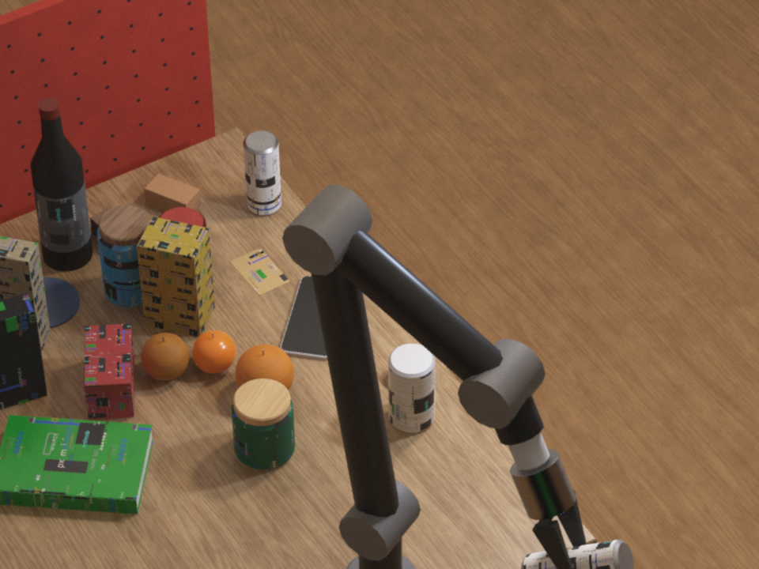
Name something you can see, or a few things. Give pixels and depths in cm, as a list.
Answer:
- box (109, 371): 392.0 cm

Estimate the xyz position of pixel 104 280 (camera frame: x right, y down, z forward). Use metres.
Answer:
(-0.405, -0.006, 4.089)

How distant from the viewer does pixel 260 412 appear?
381.7 centimetres

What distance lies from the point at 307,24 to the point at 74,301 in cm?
199.6

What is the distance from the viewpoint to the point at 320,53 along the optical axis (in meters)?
5.93

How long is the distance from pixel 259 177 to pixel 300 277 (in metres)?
0.17

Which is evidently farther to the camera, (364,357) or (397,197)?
(397,197)

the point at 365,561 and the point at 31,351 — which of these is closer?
the point at 365,561

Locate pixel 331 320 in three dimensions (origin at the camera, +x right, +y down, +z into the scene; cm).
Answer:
(-5.8, 4.4, 335.5)

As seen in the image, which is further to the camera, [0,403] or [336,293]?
[0,403]

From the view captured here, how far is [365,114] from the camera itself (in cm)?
578.9

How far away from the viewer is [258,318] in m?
4.09

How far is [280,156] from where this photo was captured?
224.37 inches

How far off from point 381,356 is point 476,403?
707 millimetres

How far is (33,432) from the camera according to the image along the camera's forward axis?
389.6 centimetres

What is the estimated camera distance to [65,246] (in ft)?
13.54

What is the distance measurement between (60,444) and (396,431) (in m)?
0.47

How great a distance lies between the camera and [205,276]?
402.3 cm
